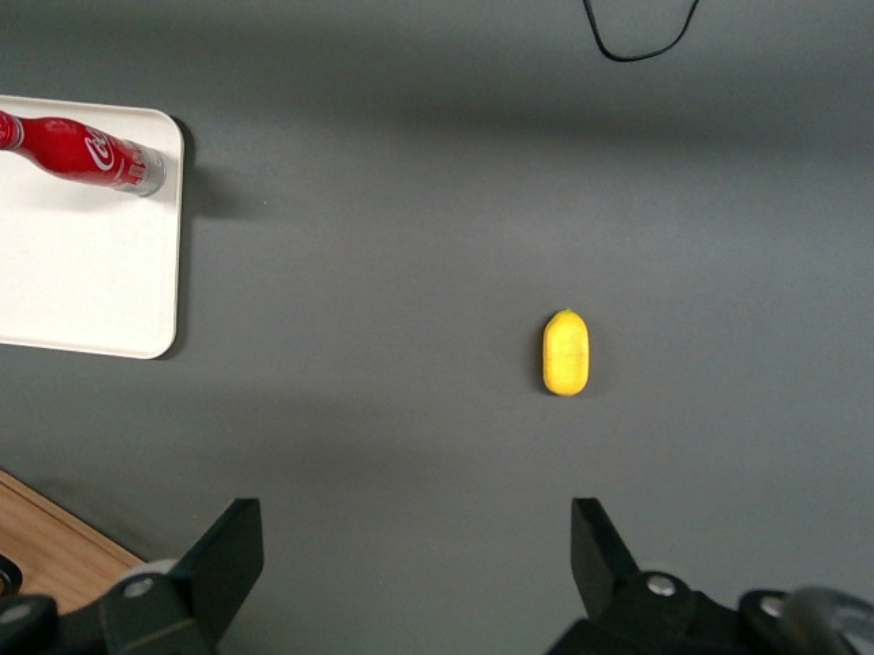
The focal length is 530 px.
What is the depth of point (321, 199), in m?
0.57
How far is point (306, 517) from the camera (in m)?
0.60
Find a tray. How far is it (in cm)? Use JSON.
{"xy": [82, 280], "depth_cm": 58.0}
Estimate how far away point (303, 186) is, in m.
0.57
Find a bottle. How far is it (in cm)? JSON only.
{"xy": [86, 152], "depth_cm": 45.5}
